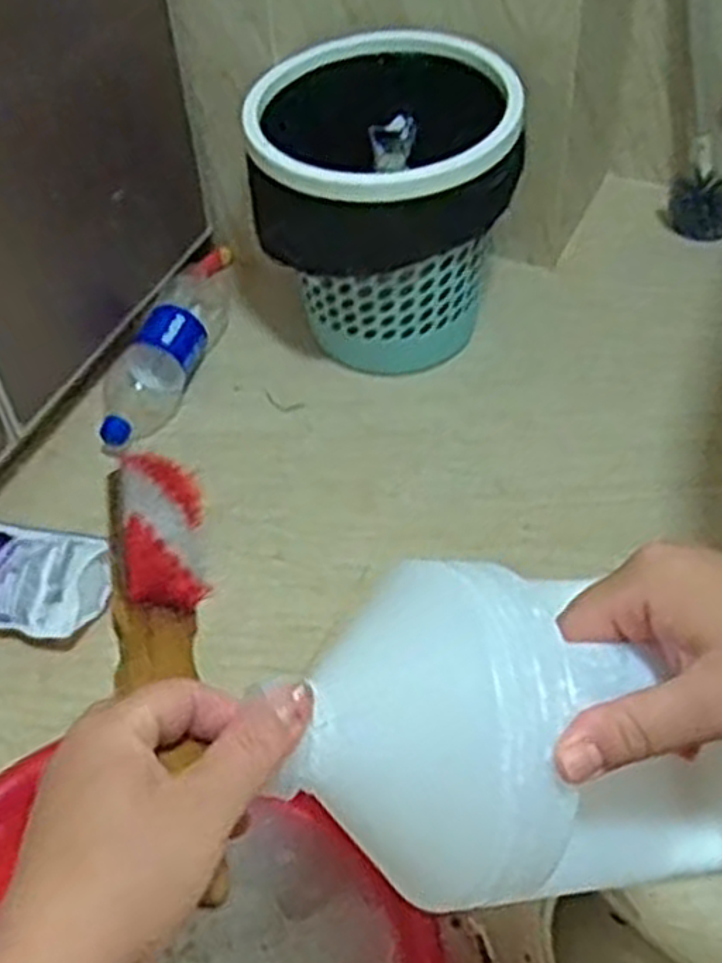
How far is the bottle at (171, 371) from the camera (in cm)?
114.5
